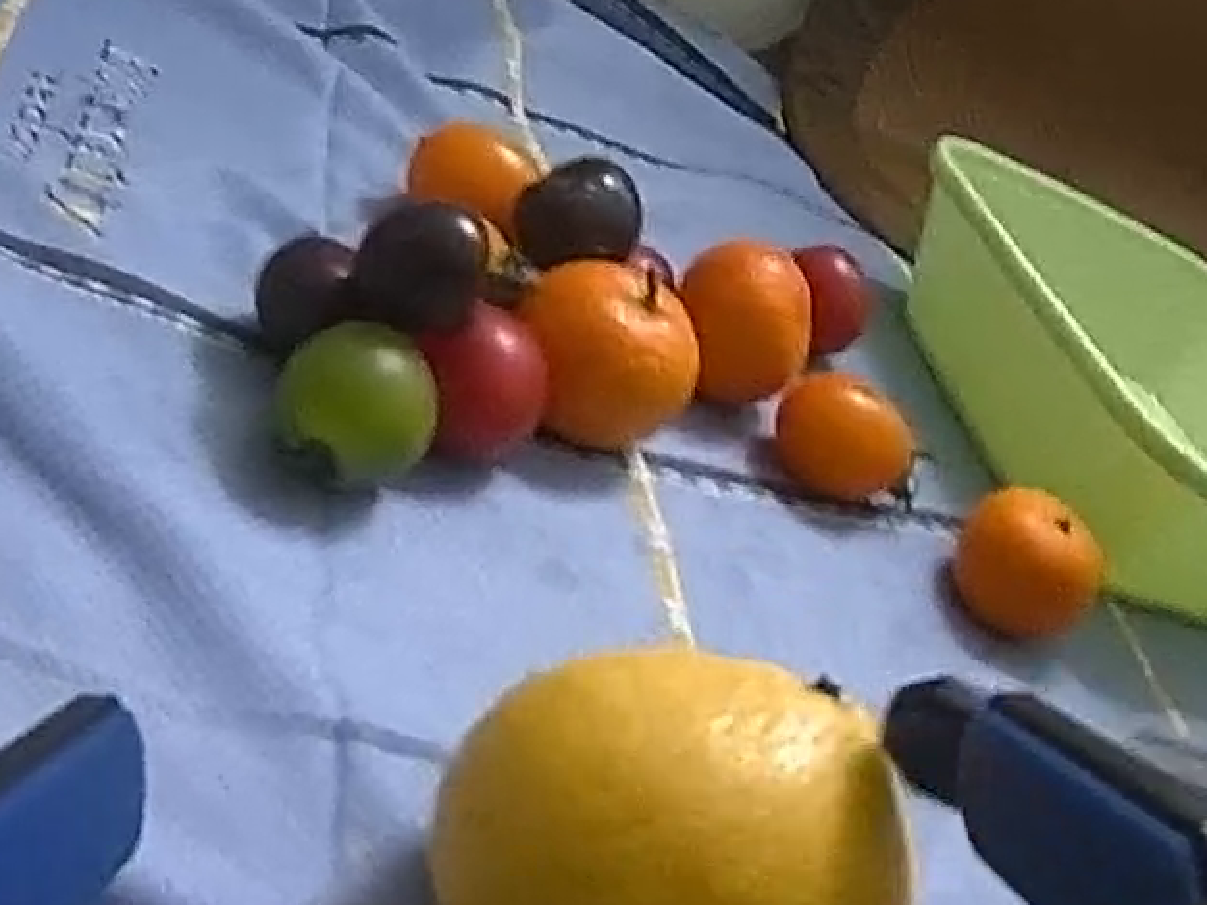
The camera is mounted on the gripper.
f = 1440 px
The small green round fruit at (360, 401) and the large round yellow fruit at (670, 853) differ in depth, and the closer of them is the large round yellow fruit.
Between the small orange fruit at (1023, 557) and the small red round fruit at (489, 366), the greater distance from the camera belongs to the small orange fruit.
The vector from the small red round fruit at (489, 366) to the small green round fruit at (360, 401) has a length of 33 millimeters.
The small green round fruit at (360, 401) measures 28 millimeters across.
